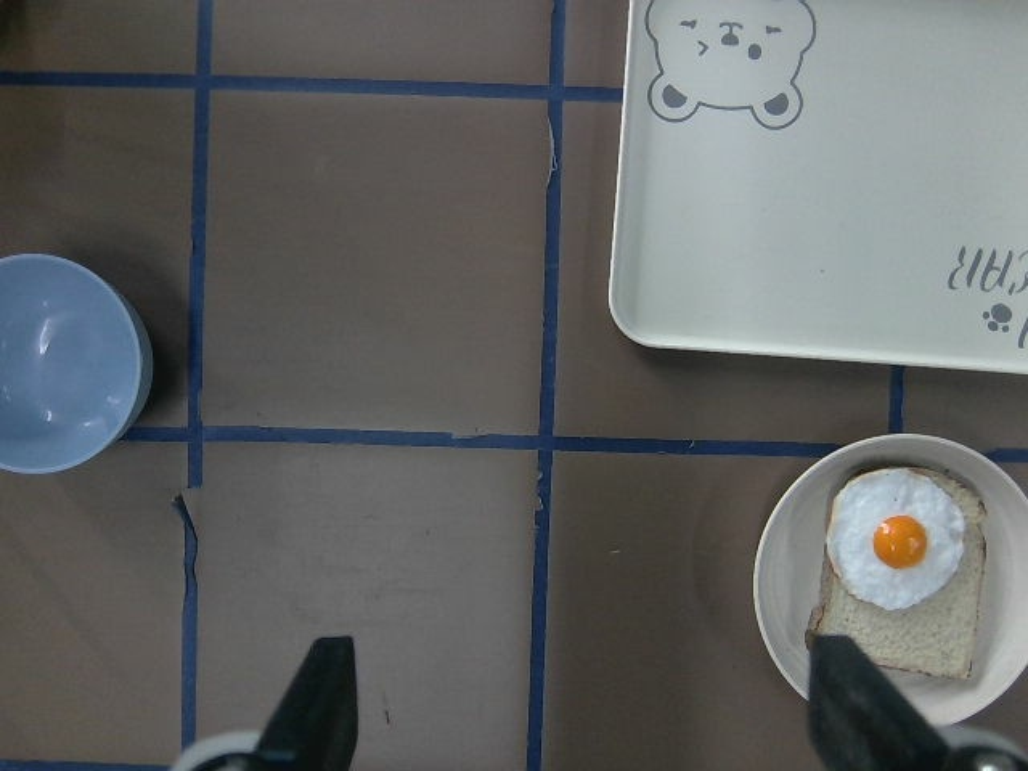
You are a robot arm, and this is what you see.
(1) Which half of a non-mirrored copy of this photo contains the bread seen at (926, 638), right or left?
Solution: right
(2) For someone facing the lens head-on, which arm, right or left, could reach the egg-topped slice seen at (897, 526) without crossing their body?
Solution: left
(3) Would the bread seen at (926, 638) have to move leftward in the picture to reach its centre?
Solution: yes
